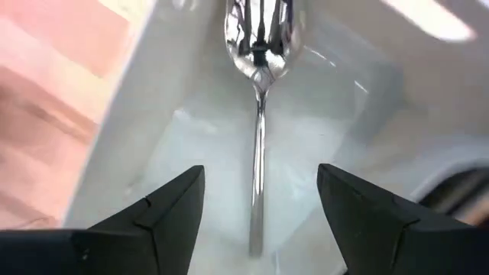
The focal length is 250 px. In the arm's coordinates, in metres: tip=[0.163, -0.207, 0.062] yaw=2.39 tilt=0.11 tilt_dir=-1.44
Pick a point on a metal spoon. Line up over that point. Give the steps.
Metal spoon: pixel (260, 76)
Where the gripper would land: (267, 135)
Error right in the picture ≈ -0.005 m
Error up in the picture ≈ 0.040 m
Picture right, in the arm's axes = (cos(yaw), sin(yaw)) = (cos(2.39), sin(2.39)) = (-0.731, 0.683)
Picture up, in the arm's axes = (-sin(yaw), cos(yaw)) = (-0.683, -0.731)
Move = error right × picture right + error up × picture up = -0.005 × (-0.731, 0.683) + 0.040 × (-0.683, -0.731) = (-0.024, -0.033) m
New position = tip + move = (0.163, -0.207) + (-0.024, -0.033) = (0.139, -0.240) m
Distance to move = √((-0.024)² + (-0.033)²) = 0.041 m
Lined up before moving (within 0.02 m)? 0.041 ≥ 0.02, so no
